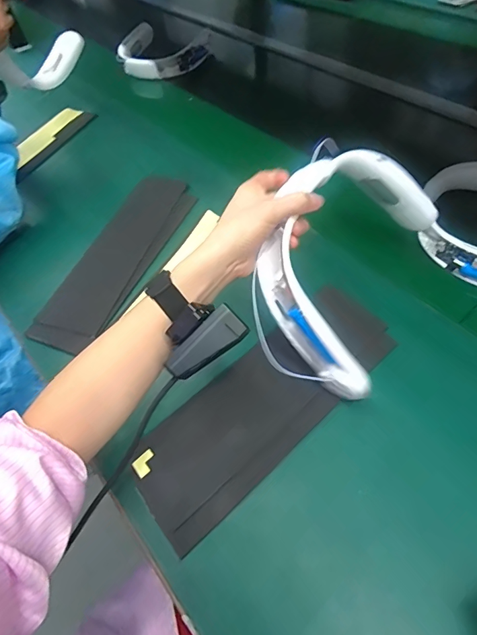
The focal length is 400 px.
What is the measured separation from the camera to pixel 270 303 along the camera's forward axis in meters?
0.37

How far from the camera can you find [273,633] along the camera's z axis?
1.090ft

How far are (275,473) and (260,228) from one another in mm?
225

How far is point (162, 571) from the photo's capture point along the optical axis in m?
0.36

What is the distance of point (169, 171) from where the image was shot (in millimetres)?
635

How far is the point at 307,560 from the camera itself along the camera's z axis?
0.36 metres

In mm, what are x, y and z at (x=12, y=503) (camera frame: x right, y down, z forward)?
(-132, 108, 256)

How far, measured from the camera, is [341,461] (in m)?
0.39

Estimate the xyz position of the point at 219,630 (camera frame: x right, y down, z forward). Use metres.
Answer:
(-0.013, 0.236, 0.336)

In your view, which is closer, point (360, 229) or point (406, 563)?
point (406, 563)

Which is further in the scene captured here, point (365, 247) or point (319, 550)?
point (365, 247)

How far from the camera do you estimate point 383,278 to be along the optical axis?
0.46 metres

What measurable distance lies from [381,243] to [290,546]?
32.7cm

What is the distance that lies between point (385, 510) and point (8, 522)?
293mm

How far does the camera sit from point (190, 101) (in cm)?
75.6

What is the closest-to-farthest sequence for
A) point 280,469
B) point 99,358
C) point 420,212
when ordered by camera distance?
point 99,358 < point 280,469 < point 420,212

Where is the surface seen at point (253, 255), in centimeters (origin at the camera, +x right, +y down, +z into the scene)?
(1.4, -5.5, 34.4)

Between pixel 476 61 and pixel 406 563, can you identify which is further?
pixel 476 61

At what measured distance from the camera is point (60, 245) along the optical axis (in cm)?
57.8

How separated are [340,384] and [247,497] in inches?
5.15

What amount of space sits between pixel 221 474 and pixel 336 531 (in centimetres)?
11.0

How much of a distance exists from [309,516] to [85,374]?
228 mm

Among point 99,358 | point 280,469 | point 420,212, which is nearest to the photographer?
point 99,358
